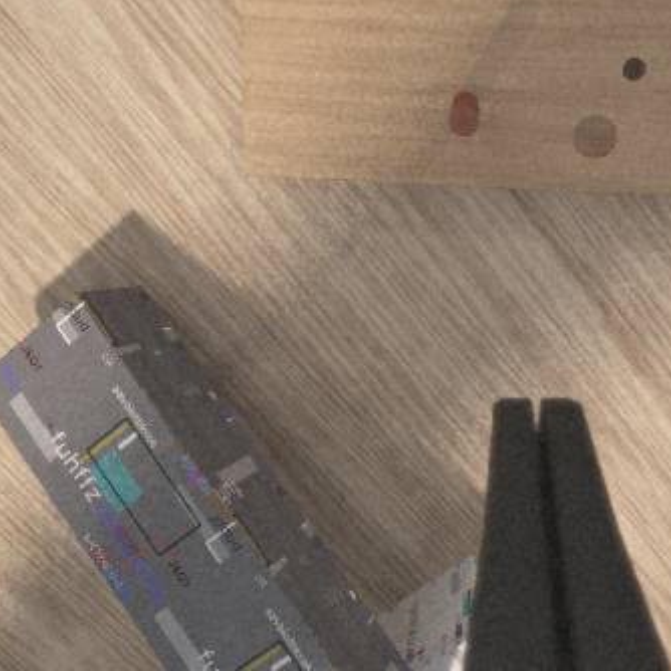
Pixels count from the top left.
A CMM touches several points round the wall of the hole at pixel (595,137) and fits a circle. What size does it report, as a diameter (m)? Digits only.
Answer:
0.014
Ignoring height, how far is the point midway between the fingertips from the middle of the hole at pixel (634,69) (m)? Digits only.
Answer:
0.050
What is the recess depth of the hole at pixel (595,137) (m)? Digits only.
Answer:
0.004
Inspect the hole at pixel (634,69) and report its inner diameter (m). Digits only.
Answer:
0.007
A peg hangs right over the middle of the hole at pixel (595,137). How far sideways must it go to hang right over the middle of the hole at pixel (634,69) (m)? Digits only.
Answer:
0.024
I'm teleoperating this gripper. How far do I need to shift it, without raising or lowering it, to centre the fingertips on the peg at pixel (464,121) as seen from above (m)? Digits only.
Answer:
0.016
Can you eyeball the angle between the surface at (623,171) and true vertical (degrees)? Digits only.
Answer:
90
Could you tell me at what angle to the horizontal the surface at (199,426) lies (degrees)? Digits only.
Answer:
90
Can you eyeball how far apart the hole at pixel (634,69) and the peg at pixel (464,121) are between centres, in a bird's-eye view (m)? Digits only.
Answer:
0.053
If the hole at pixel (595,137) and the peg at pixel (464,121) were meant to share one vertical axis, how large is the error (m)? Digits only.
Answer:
0.043
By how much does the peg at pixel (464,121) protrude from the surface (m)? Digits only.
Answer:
0.045
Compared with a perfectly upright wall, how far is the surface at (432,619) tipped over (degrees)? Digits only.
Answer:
0
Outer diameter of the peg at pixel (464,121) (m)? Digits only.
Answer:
0.008
